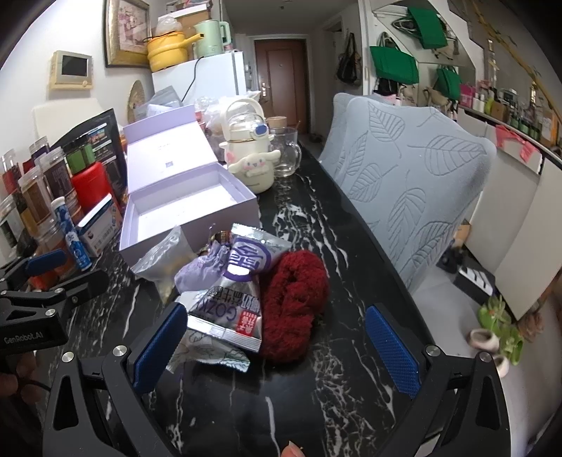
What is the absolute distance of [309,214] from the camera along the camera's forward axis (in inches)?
14.84

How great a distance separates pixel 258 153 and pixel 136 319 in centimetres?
33.4

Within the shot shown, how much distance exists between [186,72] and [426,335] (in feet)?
4.357

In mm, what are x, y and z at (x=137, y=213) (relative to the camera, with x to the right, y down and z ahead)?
(-312, -59, 412)

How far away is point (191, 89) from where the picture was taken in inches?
34.53

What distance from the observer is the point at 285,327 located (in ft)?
0.557

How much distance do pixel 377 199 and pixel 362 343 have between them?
342mm

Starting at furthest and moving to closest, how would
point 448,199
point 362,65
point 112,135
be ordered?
point 362,65, point 112,135, point 448,199

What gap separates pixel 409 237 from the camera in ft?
1.145

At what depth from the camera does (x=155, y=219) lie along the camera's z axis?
0.402 meters

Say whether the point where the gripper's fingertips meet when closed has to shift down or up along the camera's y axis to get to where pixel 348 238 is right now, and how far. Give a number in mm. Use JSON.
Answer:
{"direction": "up", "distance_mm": 39}

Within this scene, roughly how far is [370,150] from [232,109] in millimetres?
337

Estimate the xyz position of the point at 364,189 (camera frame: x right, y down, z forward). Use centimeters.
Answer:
(21.1, -12.2, 47.9)

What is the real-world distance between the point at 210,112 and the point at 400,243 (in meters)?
0.589

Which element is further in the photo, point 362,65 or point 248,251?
point 362,65

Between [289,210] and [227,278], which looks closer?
[227,278]

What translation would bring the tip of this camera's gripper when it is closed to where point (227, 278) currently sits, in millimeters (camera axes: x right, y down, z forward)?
(-42, -5, 44)

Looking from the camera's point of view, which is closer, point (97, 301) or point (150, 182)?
point (97, 301)

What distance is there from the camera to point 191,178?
456 millimetres

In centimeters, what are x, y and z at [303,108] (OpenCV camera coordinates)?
(49.1, -242.8, 346.2)

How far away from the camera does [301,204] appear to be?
40.5cm

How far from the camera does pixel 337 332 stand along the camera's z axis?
0.678ft

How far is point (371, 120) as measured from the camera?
1.487 feet

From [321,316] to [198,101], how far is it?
913 millimetres

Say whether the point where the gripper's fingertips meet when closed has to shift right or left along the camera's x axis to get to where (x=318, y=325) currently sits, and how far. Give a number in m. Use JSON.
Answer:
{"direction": "right", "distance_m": 0.044}

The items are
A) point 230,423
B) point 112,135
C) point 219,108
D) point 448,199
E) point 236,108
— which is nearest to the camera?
point 230,423

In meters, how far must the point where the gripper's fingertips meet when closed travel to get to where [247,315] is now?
0.055
